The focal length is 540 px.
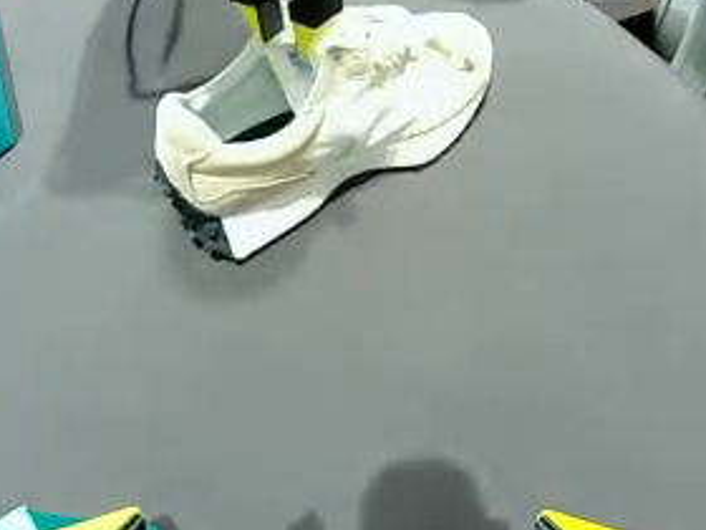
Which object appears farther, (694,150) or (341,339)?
(694,150)

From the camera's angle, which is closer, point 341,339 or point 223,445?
point 223,445

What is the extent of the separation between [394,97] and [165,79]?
250 millimetres

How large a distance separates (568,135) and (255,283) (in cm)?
28.4

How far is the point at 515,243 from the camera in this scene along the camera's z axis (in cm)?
37.0

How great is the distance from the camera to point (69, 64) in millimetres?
509

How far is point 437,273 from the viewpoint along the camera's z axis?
14.22 inches

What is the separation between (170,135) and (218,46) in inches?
9.60

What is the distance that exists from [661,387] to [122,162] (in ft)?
1.50

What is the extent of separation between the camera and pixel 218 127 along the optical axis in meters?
0.36

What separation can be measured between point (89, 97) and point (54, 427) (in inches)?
12.92

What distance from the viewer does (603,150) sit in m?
0.41

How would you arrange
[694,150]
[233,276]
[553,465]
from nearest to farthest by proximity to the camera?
[553,465]
[233,276]
[694,150]

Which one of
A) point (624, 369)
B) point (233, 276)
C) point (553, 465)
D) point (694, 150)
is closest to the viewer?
point (553, 465)

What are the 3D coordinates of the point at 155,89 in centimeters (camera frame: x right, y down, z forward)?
(-18.9, -17.2, 47.0)

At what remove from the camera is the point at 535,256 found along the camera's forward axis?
0.36 metres

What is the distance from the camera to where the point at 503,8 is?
510 millimetres

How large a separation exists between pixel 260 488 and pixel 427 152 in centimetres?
26.6

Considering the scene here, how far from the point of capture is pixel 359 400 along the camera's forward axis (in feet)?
1.05

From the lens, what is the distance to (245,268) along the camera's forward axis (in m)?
0.37

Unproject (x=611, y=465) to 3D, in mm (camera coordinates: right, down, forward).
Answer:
(164, 123, 291)

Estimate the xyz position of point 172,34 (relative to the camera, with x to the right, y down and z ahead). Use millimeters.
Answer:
(-192, -252, 514)

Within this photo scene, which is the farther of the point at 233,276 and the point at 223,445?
the point at 233,276
